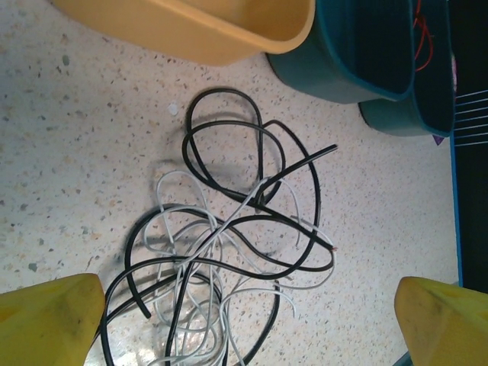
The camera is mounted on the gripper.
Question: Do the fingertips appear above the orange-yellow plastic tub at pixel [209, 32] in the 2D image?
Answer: no

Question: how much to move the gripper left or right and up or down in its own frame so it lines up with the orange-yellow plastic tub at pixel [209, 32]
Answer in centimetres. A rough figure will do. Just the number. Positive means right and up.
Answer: (-2, 7)

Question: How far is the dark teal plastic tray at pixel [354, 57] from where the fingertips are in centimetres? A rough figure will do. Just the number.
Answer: 33

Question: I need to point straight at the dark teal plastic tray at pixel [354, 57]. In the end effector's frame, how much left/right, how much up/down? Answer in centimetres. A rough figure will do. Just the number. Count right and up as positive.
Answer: (12, 5)

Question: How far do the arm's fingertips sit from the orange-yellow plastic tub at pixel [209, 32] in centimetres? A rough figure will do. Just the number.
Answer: 12

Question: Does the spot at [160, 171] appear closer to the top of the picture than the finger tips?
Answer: yes

